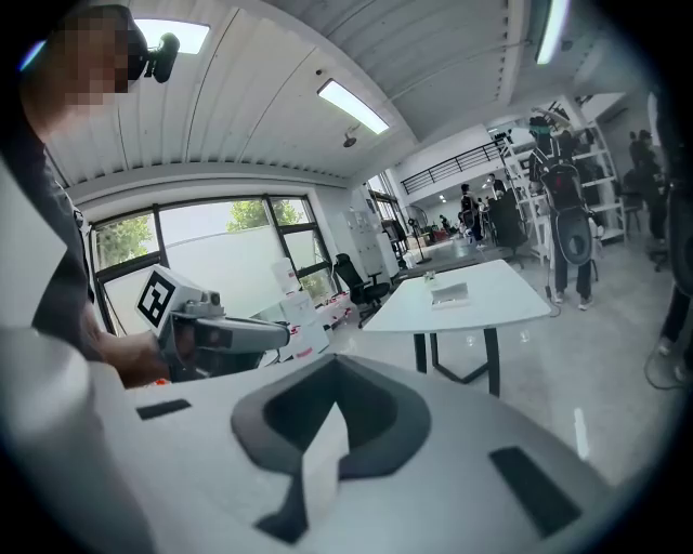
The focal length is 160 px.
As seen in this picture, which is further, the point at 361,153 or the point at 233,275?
the point at 361,153

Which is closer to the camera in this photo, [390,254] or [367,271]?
[367,271]

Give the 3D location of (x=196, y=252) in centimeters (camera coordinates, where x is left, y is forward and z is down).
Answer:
(187.1, 175.0, -31.0)

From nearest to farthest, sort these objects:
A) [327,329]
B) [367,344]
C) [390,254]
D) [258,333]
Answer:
[258,333] < [367,344] < [327,329] < [390,254]

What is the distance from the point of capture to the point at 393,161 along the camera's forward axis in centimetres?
283.4

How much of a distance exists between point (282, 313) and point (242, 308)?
651 mm

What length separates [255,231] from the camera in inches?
93.77

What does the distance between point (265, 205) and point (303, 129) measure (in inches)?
52.11

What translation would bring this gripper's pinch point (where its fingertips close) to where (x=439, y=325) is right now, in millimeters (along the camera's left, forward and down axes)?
(-367, 403, 122)

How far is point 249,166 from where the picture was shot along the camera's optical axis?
1.930 metres

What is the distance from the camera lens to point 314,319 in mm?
2100

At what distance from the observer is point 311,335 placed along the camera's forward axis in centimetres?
200.1

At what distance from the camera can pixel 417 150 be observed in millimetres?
2618

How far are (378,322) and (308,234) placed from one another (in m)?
2.772

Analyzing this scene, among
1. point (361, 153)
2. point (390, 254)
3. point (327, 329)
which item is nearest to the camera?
point (327, 329)

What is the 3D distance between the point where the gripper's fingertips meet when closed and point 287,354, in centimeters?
193.2

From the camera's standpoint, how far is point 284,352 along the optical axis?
68.19 inches

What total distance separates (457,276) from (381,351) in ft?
3.858

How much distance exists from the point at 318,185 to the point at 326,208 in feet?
1.737

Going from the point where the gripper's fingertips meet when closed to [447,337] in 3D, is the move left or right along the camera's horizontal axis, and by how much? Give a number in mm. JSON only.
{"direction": "right", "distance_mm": 1112}

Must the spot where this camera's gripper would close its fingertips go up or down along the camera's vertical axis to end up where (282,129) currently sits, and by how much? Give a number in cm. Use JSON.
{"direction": "up", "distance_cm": 188.2}

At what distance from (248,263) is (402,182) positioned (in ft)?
20.740

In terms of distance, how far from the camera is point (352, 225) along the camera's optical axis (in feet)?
9.508

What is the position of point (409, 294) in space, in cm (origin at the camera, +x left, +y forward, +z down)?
(-42.2, 90.1, 11.1)

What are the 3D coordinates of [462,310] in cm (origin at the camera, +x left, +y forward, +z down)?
(-47.4, 52.1, 12.9)

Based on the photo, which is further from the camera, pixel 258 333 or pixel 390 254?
pixel 390 254

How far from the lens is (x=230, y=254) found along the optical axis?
207.7 cm
